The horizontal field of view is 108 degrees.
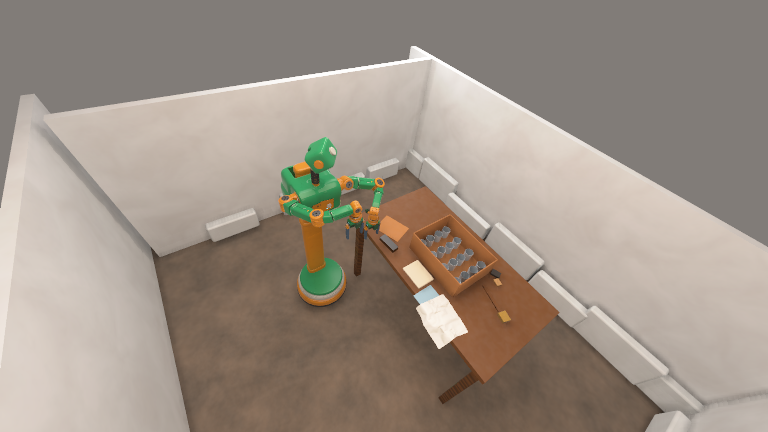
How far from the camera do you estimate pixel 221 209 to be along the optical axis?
2599 millimetres

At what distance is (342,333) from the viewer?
2293mm

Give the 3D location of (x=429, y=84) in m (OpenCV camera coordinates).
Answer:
(0.478, -1.383, 2.998)

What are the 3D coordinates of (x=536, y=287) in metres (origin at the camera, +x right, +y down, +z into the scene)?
(1.428, 0.670, 2.670)

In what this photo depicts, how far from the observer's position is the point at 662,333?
203.4cm

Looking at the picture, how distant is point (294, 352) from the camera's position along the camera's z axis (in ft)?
7.091

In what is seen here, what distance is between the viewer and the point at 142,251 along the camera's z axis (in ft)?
7.743

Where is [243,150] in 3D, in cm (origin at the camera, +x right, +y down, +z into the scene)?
(-115.5, -53.8, 234.3)

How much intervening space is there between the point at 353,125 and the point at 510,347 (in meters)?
2.284

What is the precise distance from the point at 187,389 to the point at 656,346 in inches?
131.94

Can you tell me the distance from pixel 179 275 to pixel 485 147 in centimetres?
298.0

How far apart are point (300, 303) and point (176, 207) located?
128.6 centimetres

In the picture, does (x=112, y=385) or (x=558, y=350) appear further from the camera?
(x=558, y=350)

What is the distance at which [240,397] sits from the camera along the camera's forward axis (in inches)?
76.33

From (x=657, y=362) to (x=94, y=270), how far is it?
366.4cm

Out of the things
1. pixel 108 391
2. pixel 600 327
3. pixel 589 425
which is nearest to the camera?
pixel 108 391

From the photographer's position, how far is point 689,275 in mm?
1787

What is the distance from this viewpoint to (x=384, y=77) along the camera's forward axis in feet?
8.731

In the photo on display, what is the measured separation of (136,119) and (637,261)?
11.382 ft

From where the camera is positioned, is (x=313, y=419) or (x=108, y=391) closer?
(x=108, y=391)

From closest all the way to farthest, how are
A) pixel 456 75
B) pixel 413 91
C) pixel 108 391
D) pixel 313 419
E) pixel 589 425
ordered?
pixel 108 391
pixel 313 419
pixel 589 425
pixel 456 75
pixel 413 91

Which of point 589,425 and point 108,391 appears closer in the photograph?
point 108,391

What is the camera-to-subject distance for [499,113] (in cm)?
245.6
